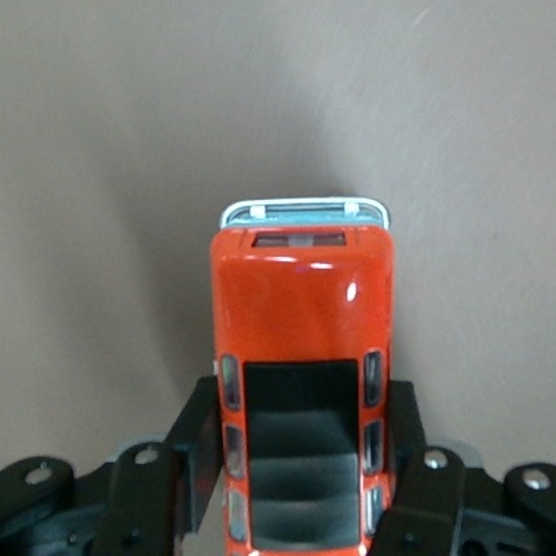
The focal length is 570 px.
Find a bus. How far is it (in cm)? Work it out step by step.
Pixel: (302, 264)
Edge pixels: (218, 377), (389, 376)
Span in pixels = √((389 − 218)² + (377 − 376)²) = 171 px
True span ≈ 4.3 cm
Depth = focal length × true span / span in pixels = 570 × 4.3 / 171 = 14.3 cm
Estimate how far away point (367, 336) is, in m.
0.14
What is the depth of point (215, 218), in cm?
20.2
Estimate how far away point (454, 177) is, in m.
0.21
